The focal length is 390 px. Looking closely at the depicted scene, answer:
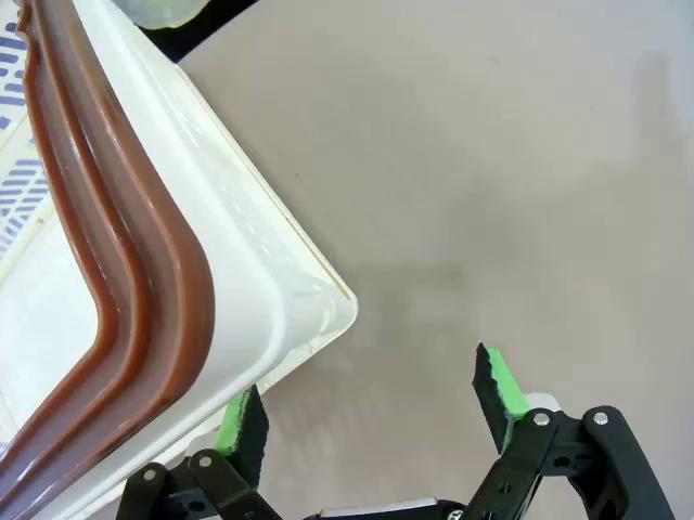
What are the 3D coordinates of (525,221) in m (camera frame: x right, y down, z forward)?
(0.116, -0.030, 0.237)

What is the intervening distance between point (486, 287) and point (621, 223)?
113 mm

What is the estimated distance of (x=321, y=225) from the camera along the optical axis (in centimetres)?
25.6

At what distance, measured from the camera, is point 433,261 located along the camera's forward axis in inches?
9.60

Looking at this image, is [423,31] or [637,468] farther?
[423,31]

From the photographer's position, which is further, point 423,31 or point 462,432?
point 423,31

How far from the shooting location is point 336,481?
239mm

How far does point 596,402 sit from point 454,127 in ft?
0.698

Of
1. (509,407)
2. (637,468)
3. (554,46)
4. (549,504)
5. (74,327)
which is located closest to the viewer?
(637,468)

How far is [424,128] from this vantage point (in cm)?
25.3

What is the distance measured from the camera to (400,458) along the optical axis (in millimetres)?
235

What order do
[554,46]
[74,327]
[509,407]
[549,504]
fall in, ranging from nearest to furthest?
[509,407], [549,504], [554,46], [74,327]

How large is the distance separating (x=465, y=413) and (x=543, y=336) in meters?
0.071

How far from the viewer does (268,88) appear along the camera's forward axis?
272 millimetres

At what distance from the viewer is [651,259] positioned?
0.220 meters

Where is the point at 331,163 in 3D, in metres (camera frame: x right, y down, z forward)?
(-0.011, -0.071, 0.259)

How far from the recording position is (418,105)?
25.5 cm

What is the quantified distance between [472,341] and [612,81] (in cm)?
23.3

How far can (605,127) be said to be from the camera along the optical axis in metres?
0.233

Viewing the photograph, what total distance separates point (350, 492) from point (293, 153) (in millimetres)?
237

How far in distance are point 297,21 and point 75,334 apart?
1.056 feet

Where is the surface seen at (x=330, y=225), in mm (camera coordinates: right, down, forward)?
(-11, -27, 255)
